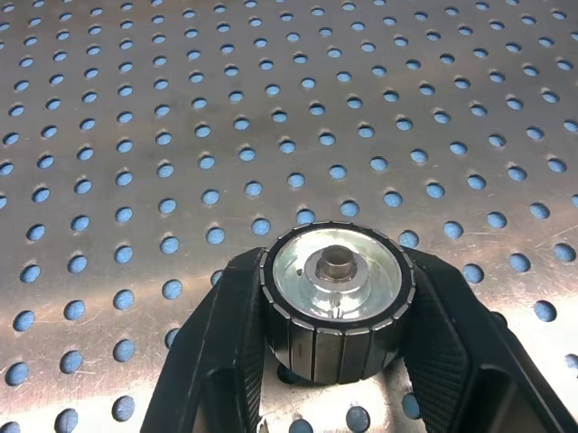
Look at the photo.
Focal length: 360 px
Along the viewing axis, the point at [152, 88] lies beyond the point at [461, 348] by 4.4 inches.
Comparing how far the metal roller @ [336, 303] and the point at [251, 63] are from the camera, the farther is the point at [251, 63].
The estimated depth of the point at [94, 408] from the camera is 4.1 inches.
